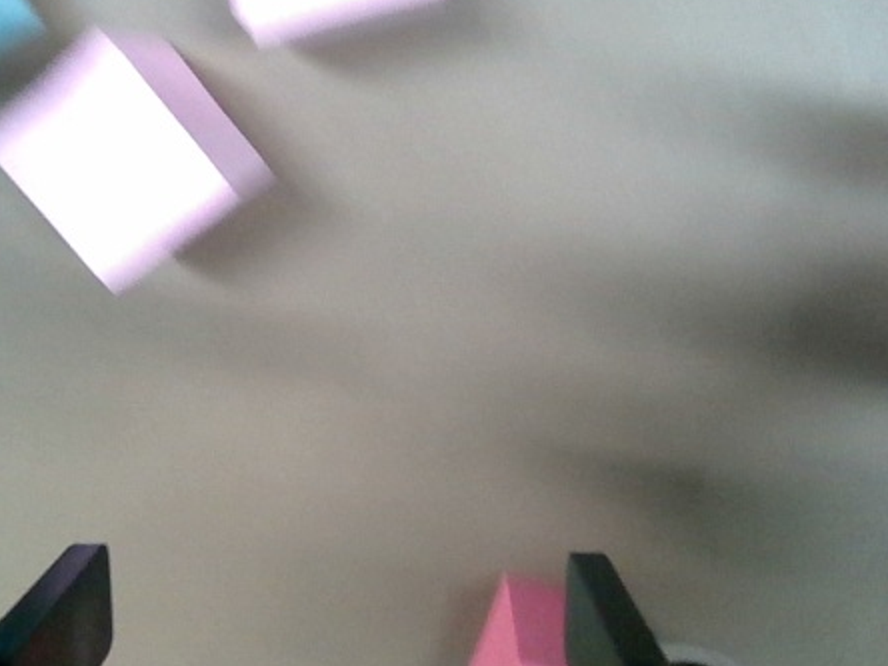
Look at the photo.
(1) If the gripper moves 20 centimeters forward, will its fingertips overshoot the pink end block near (117, 145)?
Solution: Yep.
(2) Keeping the gripper fixed, which way in the image must the pink end block near (117, 145) be moved to line up with it: left or right?
Solution: Right.
